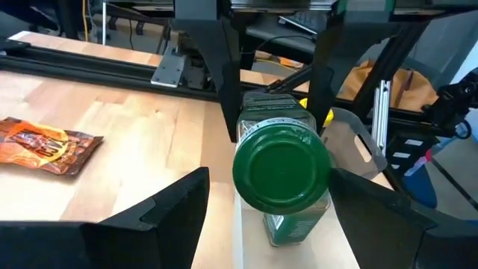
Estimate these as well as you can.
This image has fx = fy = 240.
From which side of the photo should a sideways-moving cover start so that the orange-brown spice packet located at [42, 146] stays visible longer than the green lid, left or right? right
If a tool must reach the orange-brown spice packet located at [42, 146] from the side not facing the green lid, is that left or right, from the camera's view? left
